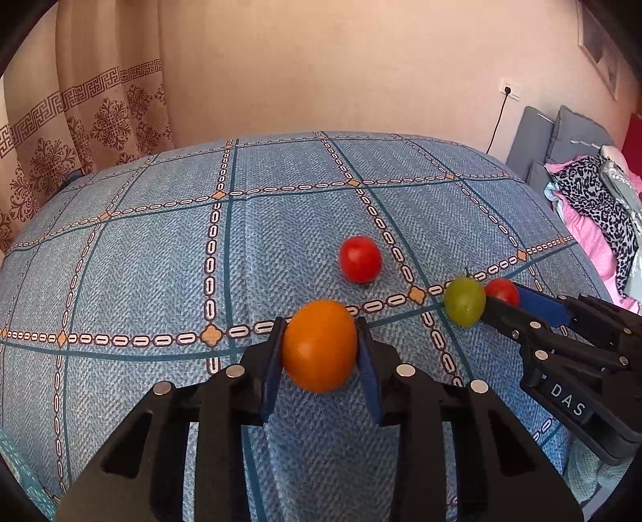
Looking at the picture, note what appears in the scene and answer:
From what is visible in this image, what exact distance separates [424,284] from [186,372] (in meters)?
0.152

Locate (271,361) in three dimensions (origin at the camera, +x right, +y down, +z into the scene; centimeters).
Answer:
(-1.8, 3.6, 8.6)

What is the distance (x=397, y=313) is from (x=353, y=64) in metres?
0.916

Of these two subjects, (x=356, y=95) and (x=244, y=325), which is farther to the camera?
(x=356, y=95)

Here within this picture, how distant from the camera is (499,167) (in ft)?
0.941

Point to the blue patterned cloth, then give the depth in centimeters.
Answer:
[161, 261], 14.8 centimeters

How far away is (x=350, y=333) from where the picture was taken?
0.104 metres

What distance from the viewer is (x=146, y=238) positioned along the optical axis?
16.0cm

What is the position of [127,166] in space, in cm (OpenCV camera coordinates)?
(-27.7, -14.0, 25.9)

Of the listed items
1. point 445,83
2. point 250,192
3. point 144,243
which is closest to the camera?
point 144,243

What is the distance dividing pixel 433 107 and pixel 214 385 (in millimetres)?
1146

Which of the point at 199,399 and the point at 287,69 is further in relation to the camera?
the point at 287,69

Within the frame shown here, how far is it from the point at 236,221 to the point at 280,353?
0.115 m

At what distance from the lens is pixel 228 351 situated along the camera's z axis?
118 millimetres

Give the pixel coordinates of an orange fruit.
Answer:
[319,349]

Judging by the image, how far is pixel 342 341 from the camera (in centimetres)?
10.0

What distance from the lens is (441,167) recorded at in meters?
0.262

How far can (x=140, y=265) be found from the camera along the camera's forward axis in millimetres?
144

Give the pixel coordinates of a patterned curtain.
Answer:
(80,120)

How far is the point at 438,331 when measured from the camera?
0.431 feet

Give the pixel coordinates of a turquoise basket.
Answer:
(24, 478)
